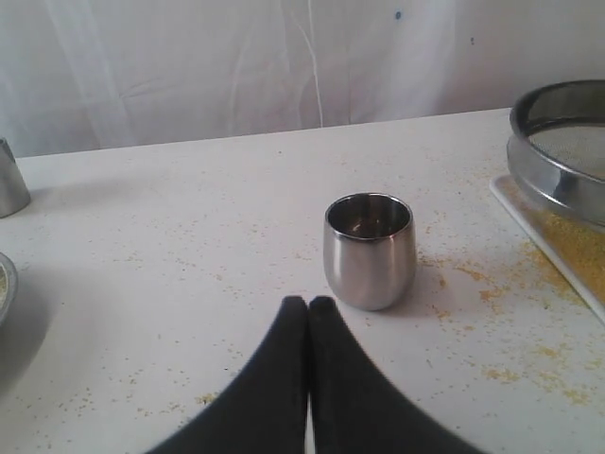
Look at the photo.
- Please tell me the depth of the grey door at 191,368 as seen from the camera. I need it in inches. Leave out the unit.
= No grey door visible
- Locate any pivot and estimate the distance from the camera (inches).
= Not found
